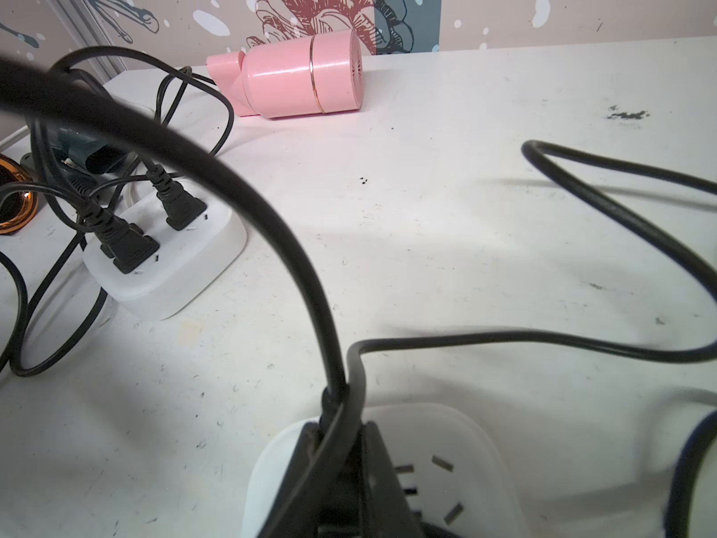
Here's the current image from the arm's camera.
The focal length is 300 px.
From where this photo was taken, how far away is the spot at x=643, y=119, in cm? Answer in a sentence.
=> The photo places the spot at x=643, y=119 at a depth of 25.5 centimeters.
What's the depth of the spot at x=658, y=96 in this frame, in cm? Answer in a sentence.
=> In camera coordinates, the spot at x=658, y=96 has a depth of 27.0 centimeters.
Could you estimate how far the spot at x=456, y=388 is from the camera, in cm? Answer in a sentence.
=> The spot at x=456, y=388 lies at roughly 15.3 centimeters from the camera.
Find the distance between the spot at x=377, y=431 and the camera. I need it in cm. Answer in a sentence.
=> The camera is separated from the spot at x=377, y=431 by 8.9 centimeters.
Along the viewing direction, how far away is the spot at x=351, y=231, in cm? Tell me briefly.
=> The depth at the spot at x=351, y=231 is 22.3 centimeters.
